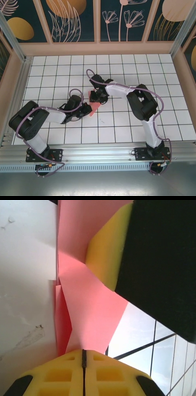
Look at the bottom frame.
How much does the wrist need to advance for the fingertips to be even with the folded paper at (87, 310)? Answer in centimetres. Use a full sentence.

The forward distance from the fingertips along the approach axis to the folded paper at (87, 310) is 2.3 cm.

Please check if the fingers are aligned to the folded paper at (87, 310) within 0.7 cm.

No

